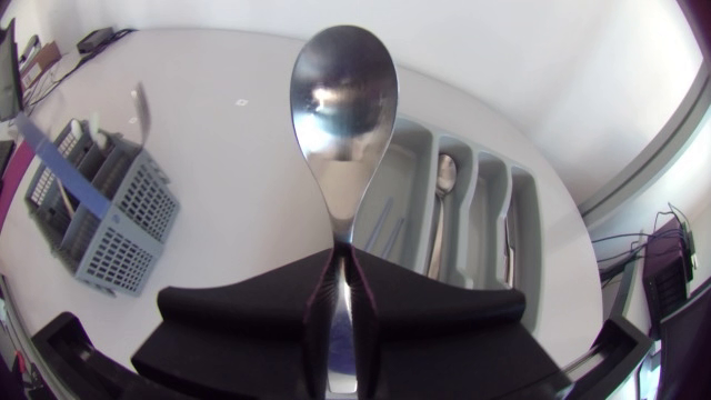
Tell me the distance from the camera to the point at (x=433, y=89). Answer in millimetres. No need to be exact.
about 502 mm
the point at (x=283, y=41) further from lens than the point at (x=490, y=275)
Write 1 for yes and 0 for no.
1
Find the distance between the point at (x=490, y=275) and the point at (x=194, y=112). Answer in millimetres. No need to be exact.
about 524 mm
